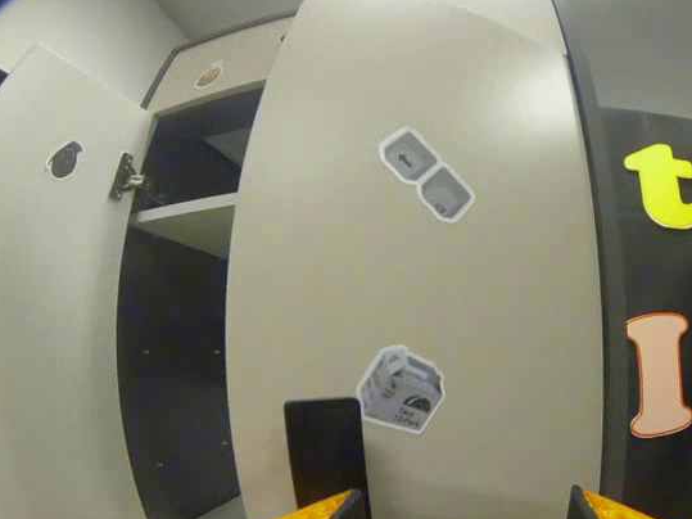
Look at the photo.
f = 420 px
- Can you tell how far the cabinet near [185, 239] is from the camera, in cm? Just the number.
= 54
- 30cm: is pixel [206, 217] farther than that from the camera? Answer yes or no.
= Yes.
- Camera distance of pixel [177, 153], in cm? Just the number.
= 53
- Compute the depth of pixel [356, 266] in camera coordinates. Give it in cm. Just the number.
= 28
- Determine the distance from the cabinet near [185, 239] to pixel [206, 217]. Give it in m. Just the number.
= 0.10
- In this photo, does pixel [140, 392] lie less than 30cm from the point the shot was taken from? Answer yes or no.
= No.
